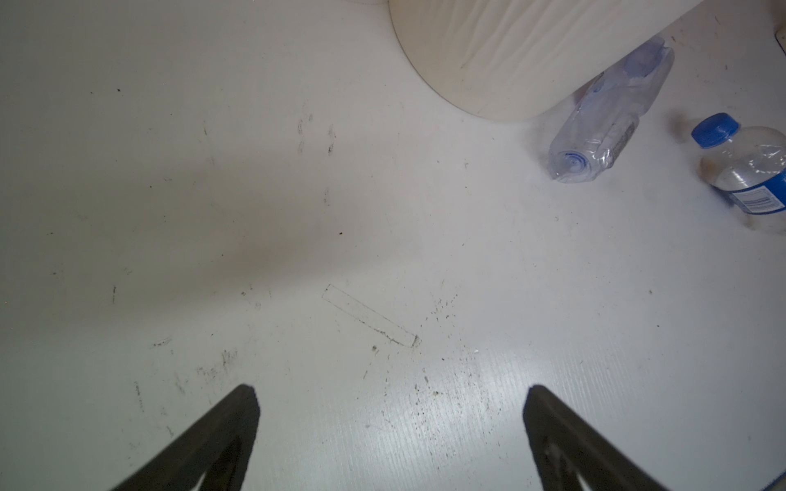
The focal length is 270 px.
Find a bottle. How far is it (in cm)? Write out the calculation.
Location: (590, 140)
Edge pixels: (585, 93), (636, 127)
Span in the image = √((636 - 585)² + (127 - 93)²) = 61 px
Actual span ≈ 5.8 cm
Depth = focal length × actual span / span in the image = 270 × 5.8 / 61 = 25.7 cm
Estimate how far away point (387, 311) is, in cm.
22.6
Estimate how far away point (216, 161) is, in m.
0.212
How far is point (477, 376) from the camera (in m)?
0.235
